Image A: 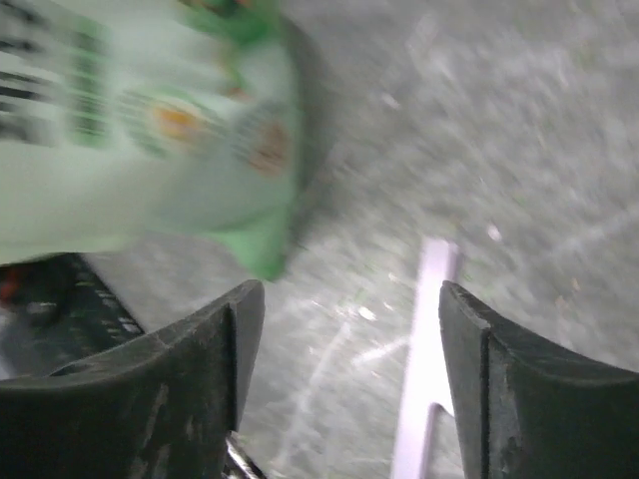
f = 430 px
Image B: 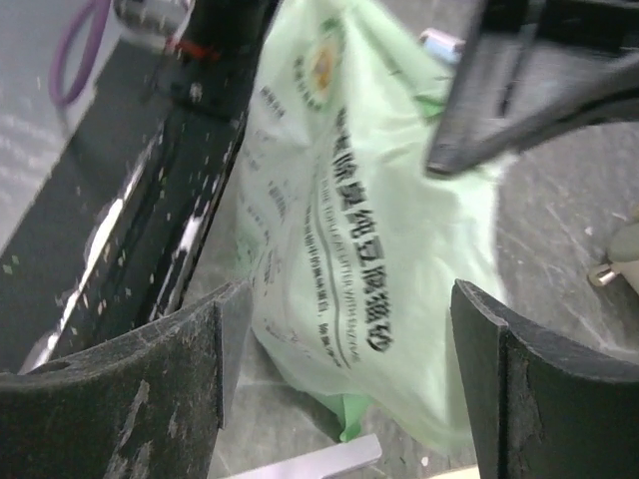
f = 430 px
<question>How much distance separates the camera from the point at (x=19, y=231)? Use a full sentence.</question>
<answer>From the lens, the point at (x=19, y=231) is about 13.0 in away.</answer>
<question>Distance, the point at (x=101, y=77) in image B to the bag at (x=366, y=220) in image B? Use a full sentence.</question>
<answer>The segment joining the point at (x=101, y=77) in image B and the bag at (x=366, y=220) in image B has a length of 12.8 in.</answer>
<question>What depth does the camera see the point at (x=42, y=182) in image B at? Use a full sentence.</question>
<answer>Seen from the camera, the point at (x=42, y=182) in image B lies at a depth of 13.7 in.</answer>
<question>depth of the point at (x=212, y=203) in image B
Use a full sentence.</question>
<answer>The image puts the point at (x=212, y=203) in image B at a depth of 15.2 in.</answer>
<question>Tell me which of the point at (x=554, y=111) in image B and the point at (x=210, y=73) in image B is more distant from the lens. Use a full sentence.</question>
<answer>Of the point at (x=554, y=111) in image B and the point at (x=210, y=73) in image B, the one farther from the camera is the point at (x=210, y=73) in image B.</answer>
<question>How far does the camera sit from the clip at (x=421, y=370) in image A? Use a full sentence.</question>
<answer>The clip at (x=421, y=370) in image A has a depth from the camera of 10.1 in.</answer>
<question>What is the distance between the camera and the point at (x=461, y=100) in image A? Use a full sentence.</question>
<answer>Seen from the camera, the point at (x=461, y=100) in image A lies at a depth of 10.3 in.</answer>
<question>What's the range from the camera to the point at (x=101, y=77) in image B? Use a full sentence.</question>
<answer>The range from the camera to the point at (x=101, y=77) in image B is 15.6 in.</answer>
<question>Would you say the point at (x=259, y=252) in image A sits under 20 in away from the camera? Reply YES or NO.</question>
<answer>YES.</answer>
